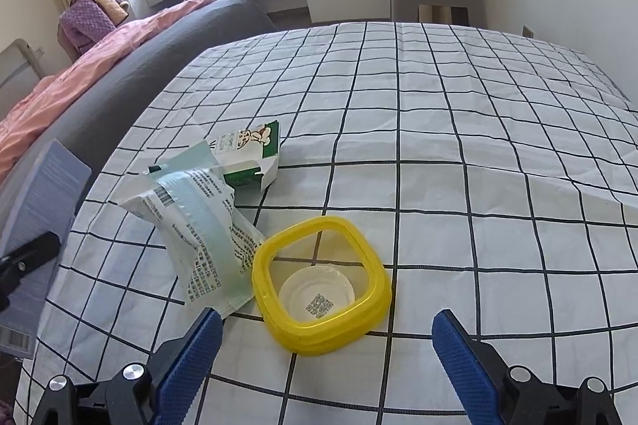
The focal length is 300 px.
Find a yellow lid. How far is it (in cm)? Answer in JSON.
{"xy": [339, 326], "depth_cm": 13.3}
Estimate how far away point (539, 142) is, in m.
0.198
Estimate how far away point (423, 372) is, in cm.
12.7
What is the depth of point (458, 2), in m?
0.590
